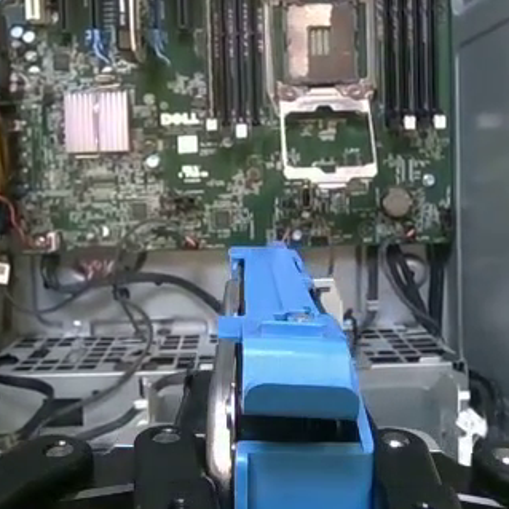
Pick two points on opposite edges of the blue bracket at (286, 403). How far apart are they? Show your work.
Actual size ≈ 2.0 cm
Opposite edges: (241, 407), (361, 399)
Size in the image = sqrt((361 - 241)^2 + (407 - 399)^2) = 120 px
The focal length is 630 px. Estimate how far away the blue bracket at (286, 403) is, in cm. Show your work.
Depth = focal length * actual size / size in the image = 630 * 2.0 / 120 = 10.5 cm
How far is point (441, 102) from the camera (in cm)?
44.3
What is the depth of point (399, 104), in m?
0.443
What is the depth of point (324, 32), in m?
0.441
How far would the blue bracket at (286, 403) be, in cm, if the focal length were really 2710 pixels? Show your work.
Depth = focal length * actual size / size in the image = 2710 * 2.0 / 120 = 45.2 cm
